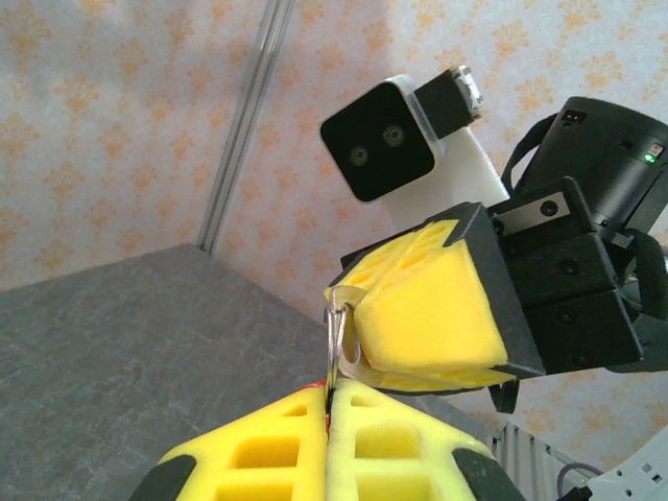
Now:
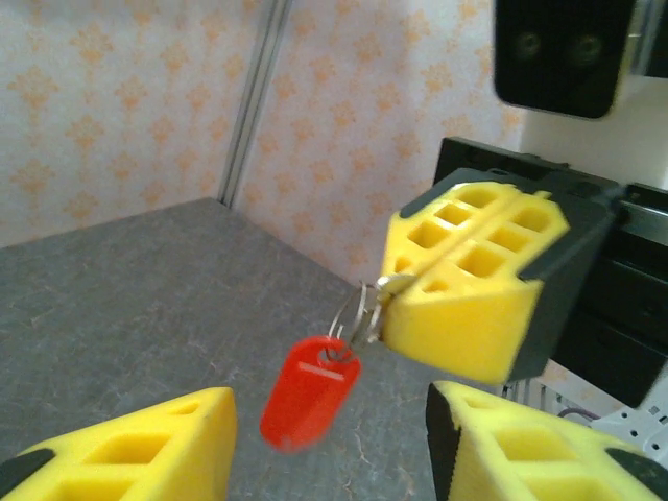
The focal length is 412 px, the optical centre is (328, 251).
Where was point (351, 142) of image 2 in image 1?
[335, 191]
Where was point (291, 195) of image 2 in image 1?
[273, 242]
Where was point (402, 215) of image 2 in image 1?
moved
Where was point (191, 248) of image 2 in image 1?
[170, 298]
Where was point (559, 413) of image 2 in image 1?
[550, 466]
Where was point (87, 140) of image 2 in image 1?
[65, 187]
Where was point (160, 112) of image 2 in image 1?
[142, 159]
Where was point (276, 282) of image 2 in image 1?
[259, 333]
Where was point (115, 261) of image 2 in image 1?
[89, 314]
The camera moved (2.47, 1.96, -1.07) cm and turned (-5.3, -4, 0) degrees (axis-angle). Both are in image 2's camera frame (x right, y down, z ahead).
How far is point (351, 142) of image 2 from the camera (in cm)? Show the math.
Match in image 1: (335, 191)
Lens distortion: small
Corrected for the turn = (335, 191) rotated by (5.3, 4, 0) degrees = (364, 151)
Parallax in x = 364 - 351 = 13 px
Pixels from centre = 364 - 328 = 36 px
Depth = (focal length * move right - pixels from centre * move ahead) / parallax = (412 * 2.47 - 36 * (-1.07)) / 13 = (1017.64 - (-38.52)) / 13 = 1056.16 / 13 = 81.2 cm
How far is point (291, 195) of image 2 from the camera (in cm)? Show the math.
Match in image 1: (273, 242)
Lens distortion: small
Corrected for the turn = (273, 242) rotated by (5.3, 4, 0) degrees = (302, 204)
Parallax in x = 302 - 291 = 11 px
Pixels from centre = 302 - 328 = -26 px
Depth = (focal length * move right - pixels from centre * move ahead) / parallax = (412 * 2.47 - (-26) * (-1.07)) / 11 = (1017.64 - 27.82) / 11 = 989.82 / 11 = 90.0 cm
